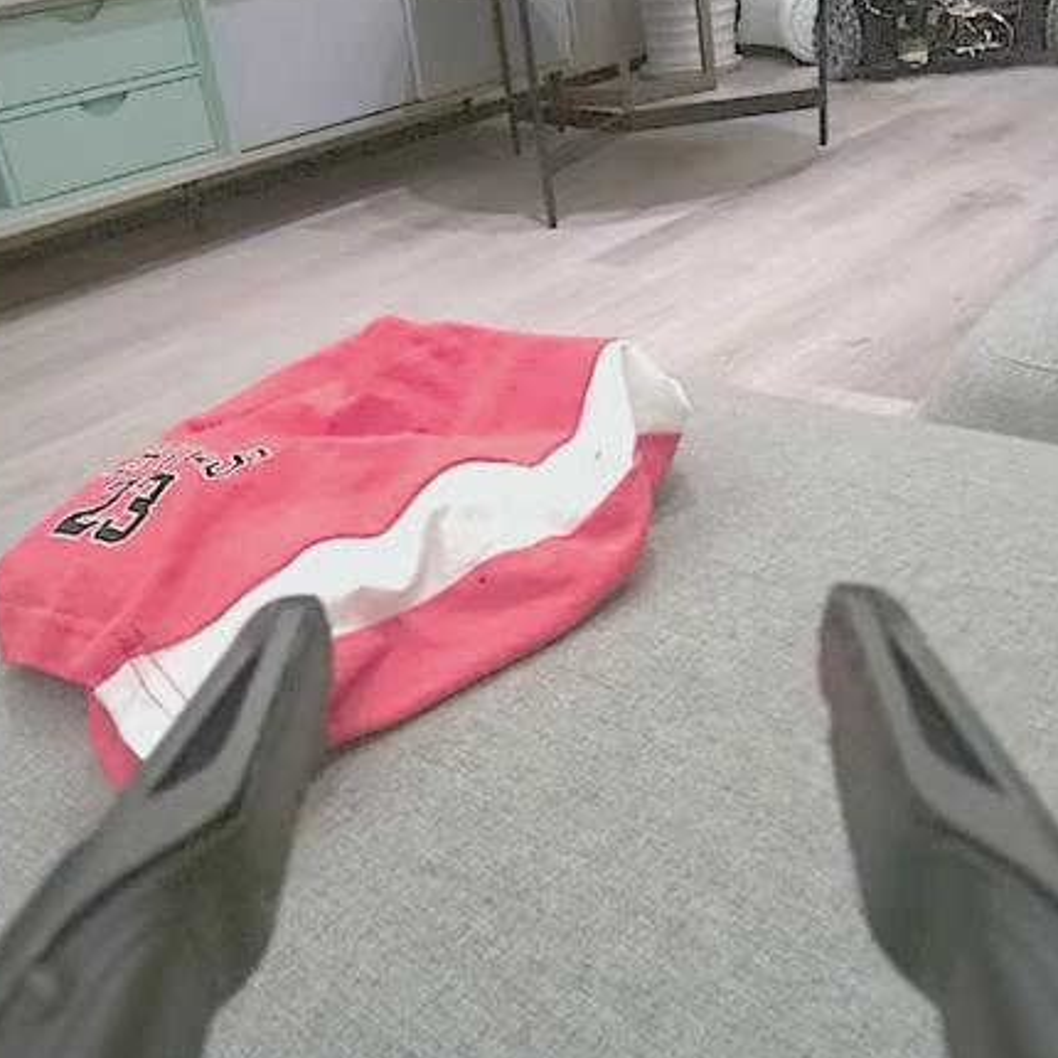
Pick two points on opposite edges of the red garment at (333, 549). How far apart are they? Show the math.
Actual size ≈ 19.8 cm
Edge pixels: (78, 686), (662, 374)
Size in the image = √((662 - 78)² + (686 - 374)²) = 662 px
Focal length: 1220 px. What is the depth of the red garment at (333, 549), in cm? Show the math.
Depth = focal length × actual size / size in the image = 1220 × 19.8 / 662 = 36.5 cm
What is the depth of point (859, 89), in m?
3.008
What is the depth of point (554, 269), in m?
1.951
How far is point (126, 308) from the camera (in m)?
2.071
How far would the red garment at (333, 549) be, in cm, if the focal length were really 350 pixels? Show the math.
Depth = focal length × actual size / size in the image = 350 × 19.8 / 662 = 10.5 cm
